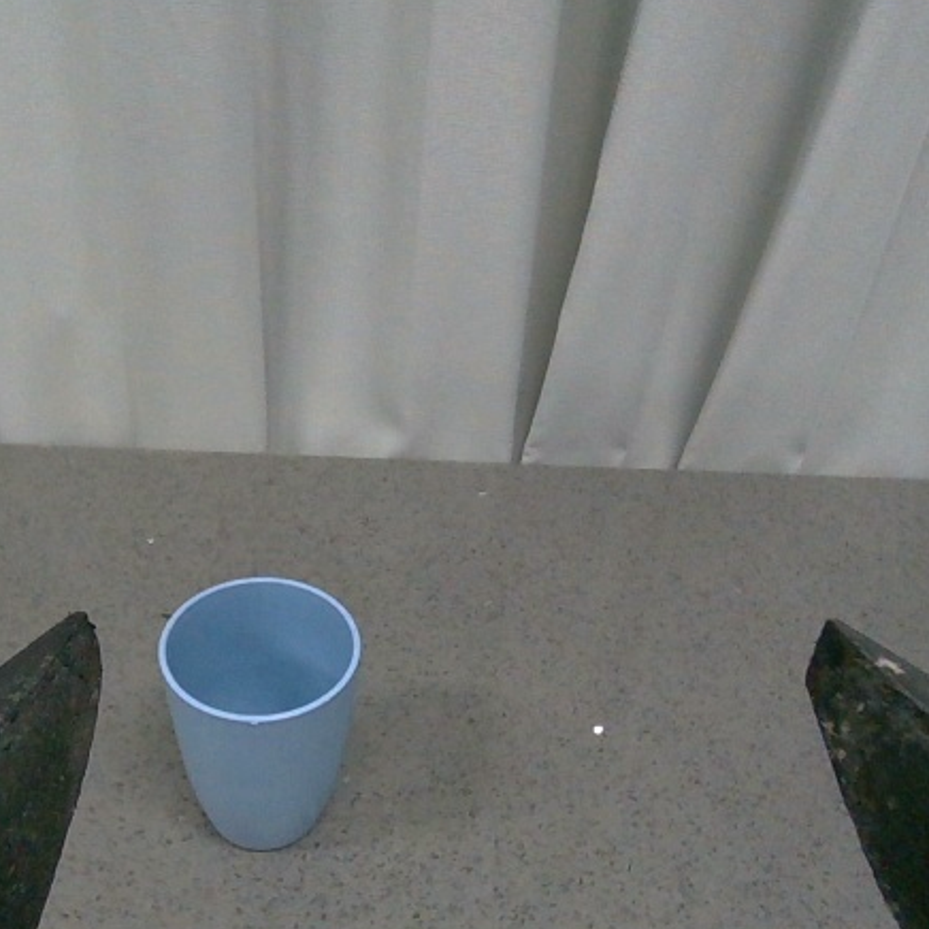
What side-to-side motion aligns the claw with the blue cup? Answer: left by 5.9 centimeters
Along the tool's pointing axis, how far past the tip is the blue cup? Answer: 22.4 centimeters
